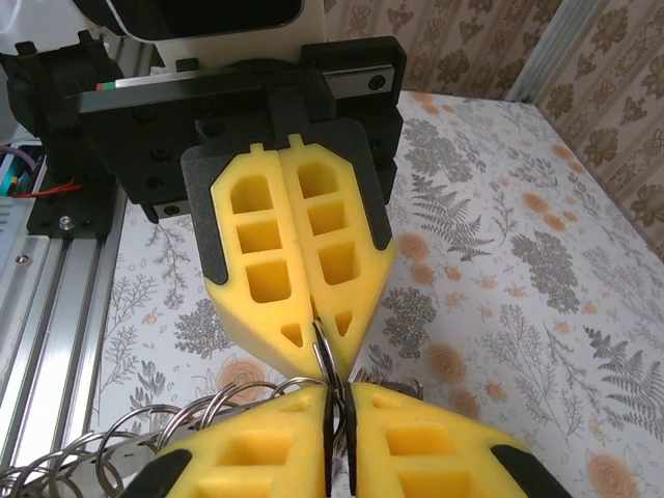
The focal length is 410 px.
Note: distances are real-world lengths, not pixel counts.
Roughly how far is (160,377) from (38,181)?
0.891 ft

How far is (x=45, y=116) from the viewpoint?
346 mm

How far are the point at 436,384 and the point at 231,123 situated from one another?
1.102 feet

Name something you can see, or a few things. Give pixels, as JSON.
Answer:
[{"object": "keyring", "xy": [324, 351]}]

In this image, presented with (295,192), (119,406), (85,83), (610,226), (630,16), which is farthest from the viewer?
(630,16)

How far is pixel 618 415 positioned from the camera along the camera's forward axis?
1.314 feet

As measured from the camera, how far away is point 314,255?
0.10 metres

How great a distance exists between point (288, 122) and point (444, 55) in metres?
0.77

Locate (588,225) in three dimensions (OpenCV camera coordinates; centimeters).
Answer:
(37.2, -3.4, 58.9)

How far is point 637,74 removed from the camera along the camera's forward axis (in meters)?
0.65

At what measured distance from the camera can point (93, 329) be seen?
347 millimetres

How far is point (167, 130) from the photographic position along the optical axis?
0.12 metres

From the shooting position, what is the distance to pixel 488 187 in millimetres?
594

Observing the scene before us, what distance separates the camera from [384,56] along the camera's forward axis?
13.4cm

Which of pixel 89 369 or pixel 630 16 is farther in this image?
pixel 630 16

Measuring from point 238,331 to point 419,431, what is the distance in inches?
2.18

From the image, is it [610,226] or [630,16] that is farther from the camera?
[630,16]

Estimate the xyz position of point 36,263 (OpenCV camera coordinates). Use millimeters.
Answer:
(-278, 13, 373)
